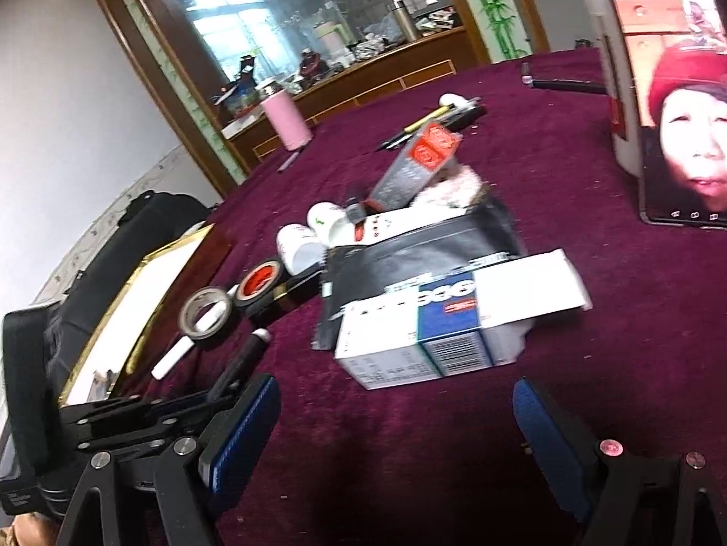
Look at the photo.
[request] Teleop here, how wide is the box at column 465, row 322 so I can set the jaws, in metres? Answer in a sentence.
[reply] The real-world width of the box at column 465, row 322 is close to 0.046 metres.
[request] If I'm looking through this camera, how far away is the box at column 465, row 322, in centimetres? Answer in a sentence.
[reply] The box at column 465, row 322 is at a depth of 13.4 centimetres.
